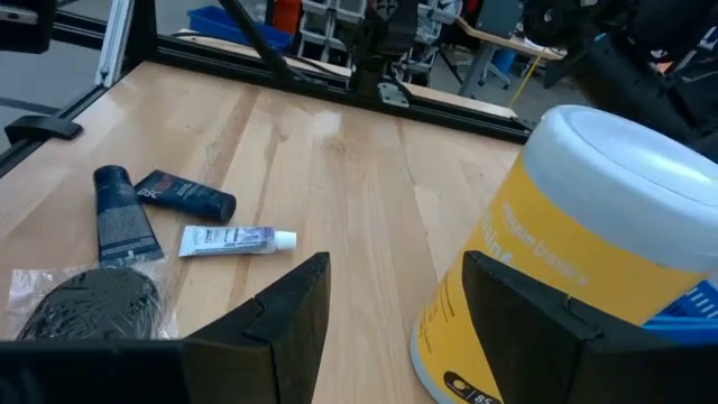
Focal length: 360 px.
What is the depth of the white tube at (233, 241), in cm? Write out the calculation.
True span ≈ 9.9 cm
Endpoints: (182, 241), (295, 241)
Apparent span = 295 - 182 = 113 px
Distance = focal length * true span / apparent span = 360 * 9.9 / 113 = 31.5 cm
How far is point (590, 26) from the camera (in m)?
0.322
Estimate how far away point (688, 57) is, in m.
0.297
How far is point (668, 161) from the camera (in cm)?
17.7
